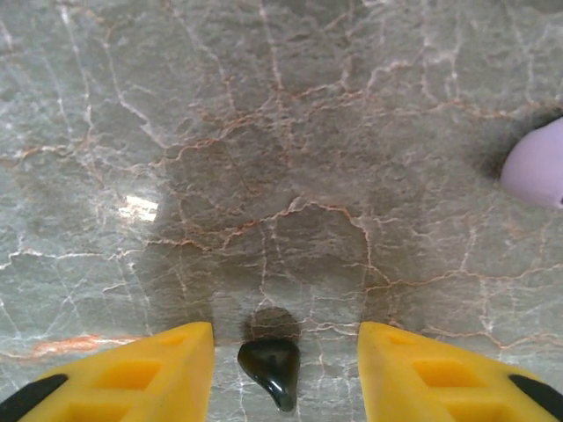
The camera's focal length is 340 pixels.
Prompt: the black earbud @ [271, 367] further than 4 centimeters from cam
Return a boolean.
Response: true

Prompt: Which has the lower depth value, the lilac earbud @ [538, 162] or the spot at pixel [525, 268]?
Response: Pretty sure it's the lilac earbud @ [538, 162].

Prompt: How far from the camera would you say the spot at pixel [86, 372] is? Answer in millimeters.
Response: Around 65 millimeters.

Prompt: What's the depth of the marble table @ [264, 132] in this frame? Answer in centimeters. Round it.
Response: About 7 centimeters from the camera.

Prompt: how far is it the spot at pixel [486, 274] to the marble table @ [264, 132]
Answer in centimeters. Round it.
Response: Approximately 6 centimeters.

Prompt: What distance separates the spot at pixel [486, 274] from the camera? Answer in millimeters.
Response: 85 millimeters or so.

